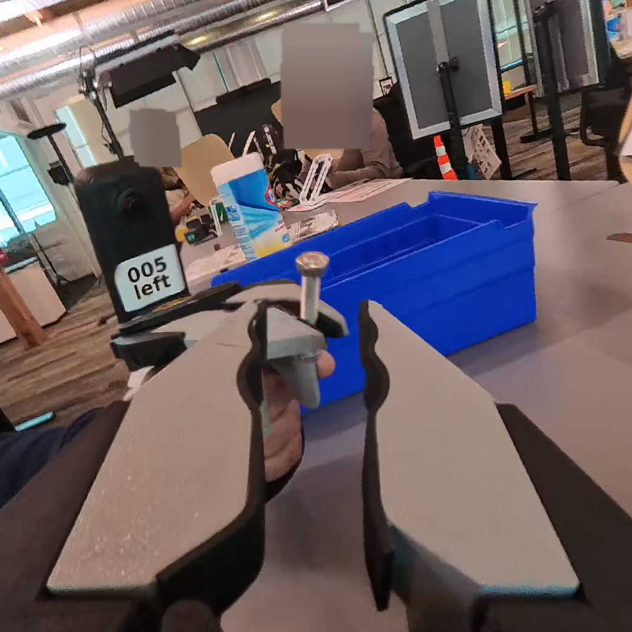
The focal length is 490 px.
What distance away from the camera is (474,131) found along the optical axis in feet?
14.097

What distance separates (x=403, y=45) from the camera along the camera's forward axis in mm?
1316

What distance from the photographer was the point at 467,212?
515 mm

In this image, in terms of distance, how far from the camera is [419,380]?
0.100 metres

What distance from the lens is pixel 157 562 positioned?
63 millimetres

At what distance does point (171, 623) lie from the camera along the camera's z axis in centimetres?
5.5

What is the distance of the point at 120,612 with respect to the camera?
5.7 centimetres

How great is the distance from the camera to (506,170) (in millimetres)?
4419

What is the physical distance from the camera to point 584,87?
970 millimetres
